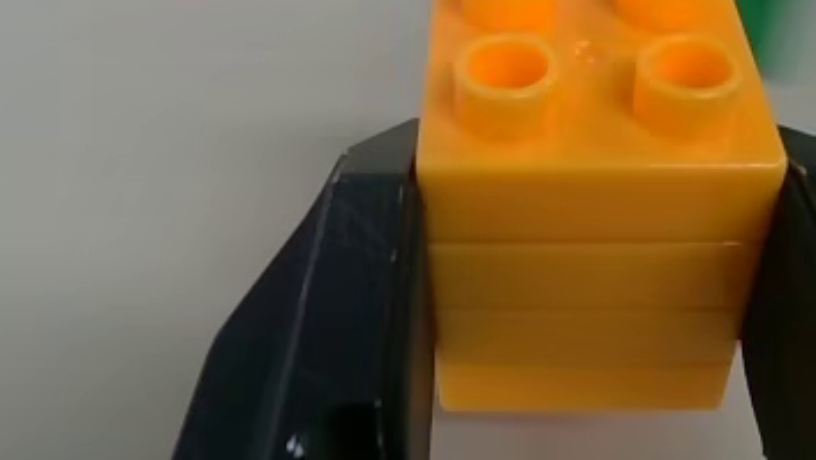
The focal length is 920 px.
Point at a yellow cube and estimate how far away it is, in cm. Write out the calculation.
Pixel: (595, 172)
Edge pixels: (421, 177), (782, 177)
Size in the image = 782 - 421 = 361 px
Real size ≈ 3.1 cm
Distance = focal length · real size / size in the image = 920 · 3.1 / 361 = 7.9 cm
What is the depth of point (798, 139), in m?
0.084
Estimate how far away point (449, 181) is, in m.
0.079
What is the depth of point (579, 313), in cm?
8.9
